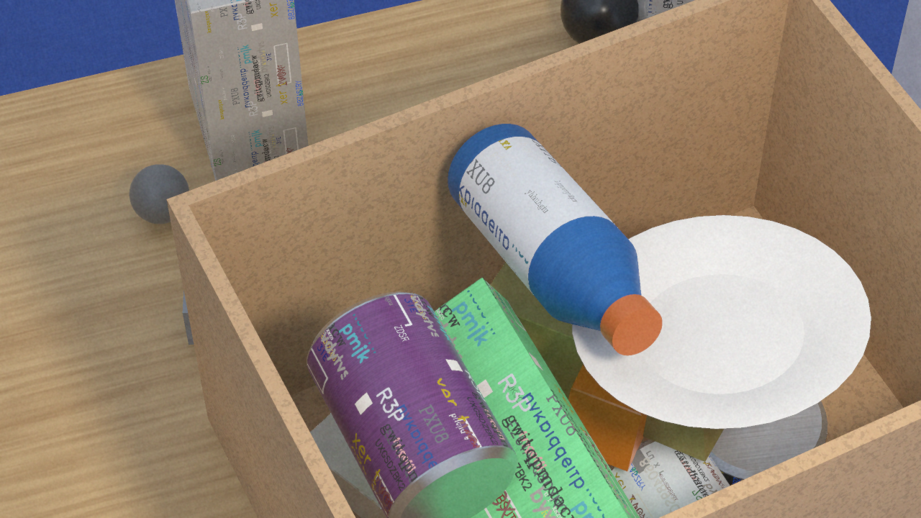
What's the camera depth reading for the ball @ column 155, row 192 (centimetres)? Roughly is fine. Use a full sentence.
The ball @ column 155, row 192 has a depth from the camera of 138 cm.
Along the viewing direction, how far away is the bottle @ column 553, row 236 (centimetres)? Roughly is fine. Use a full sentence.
The distance from the camera to the bottle @ column 553, row 236 comes out to 112 cm.
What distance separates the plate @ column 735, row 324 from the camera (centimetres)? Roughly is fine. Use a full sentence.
Relative to the camera, the plate @ column 735, row 324 sits at a depth of 115 cm.
